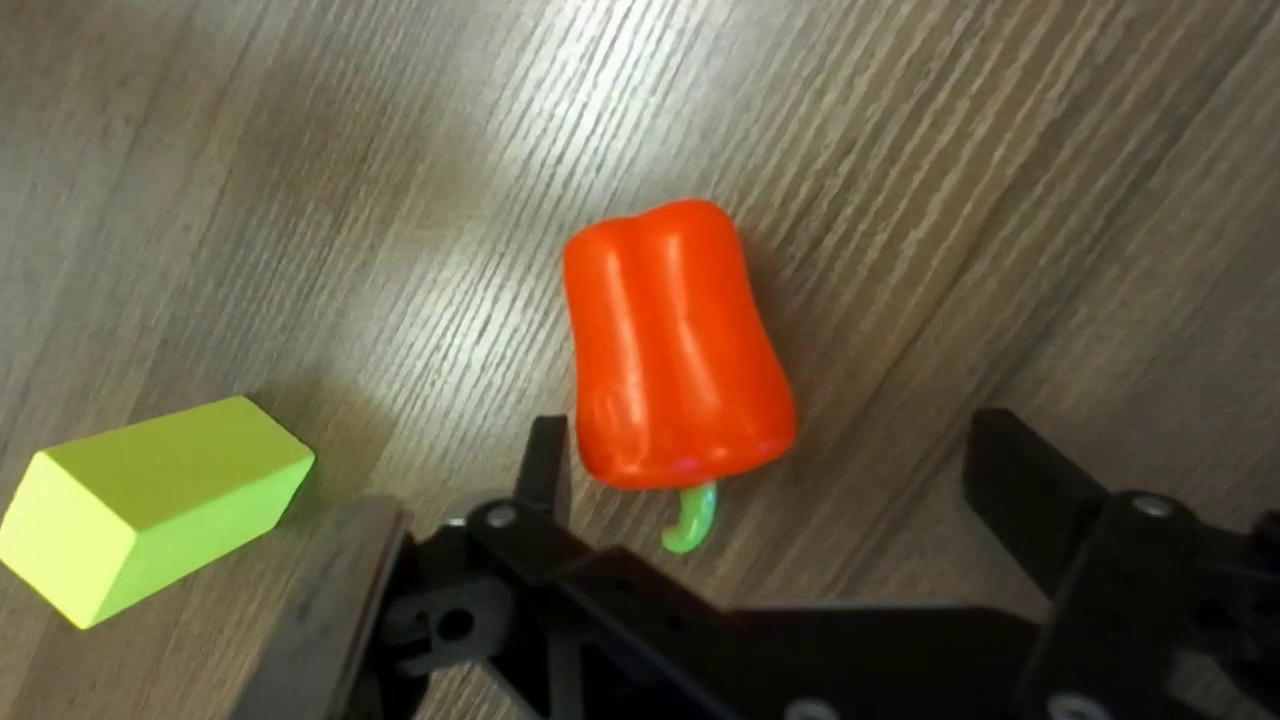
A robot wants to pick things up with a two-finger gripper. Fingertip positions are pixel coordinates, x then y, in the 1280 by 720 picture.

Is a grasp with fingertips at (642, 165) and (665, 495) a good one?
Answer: Yes

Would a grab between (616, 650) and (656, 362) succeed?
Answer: No

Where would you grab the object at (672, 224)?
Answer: [[554, 353], [833, 315]]

